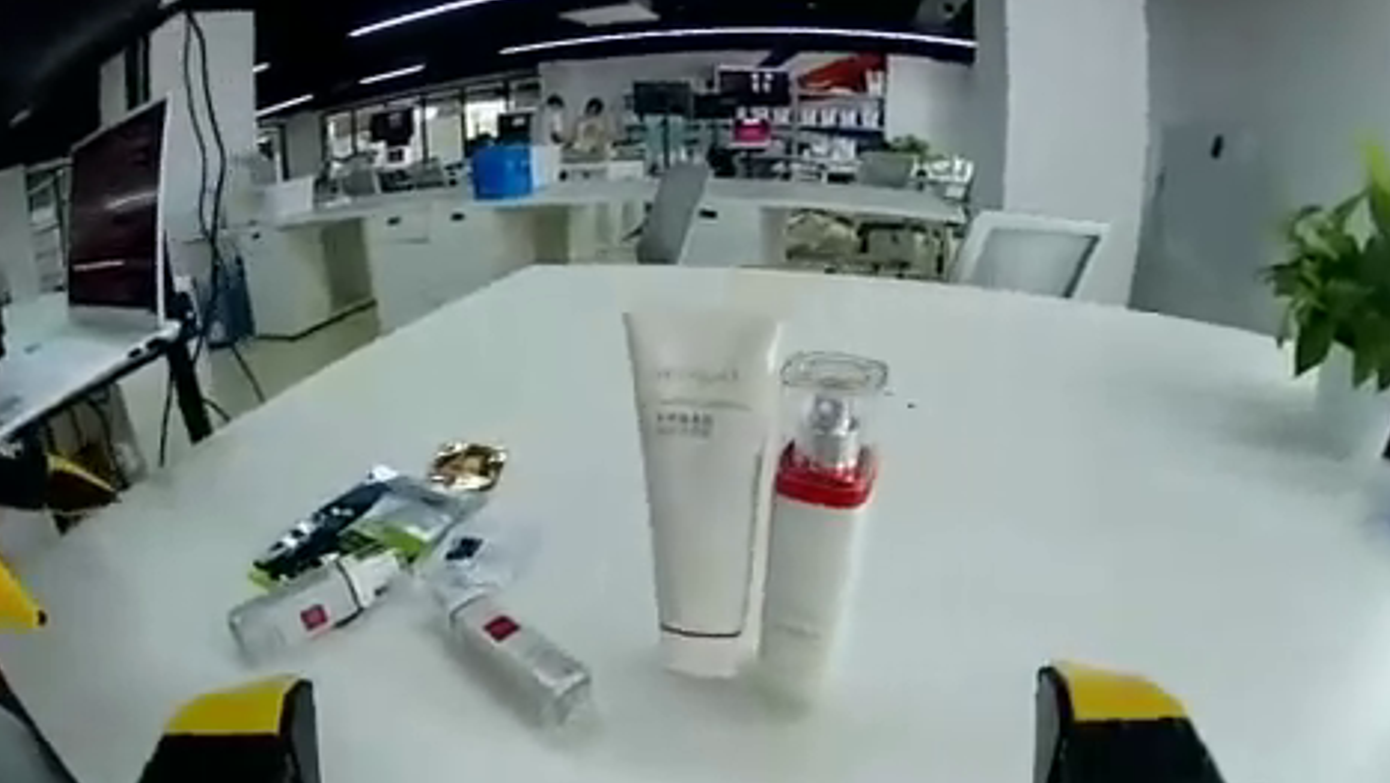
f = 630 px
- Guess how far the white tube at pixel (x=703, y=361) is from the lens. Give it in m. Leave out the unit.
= 0.236
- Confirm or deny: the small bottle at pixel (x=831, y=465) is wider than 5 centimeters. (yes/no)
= no
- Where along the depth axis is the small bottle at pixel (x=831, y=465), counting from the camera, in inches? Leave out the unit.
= 9.1
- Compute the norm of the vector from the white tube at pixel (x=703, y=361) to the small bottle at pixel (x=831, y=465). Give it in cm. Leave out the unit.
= 6.2
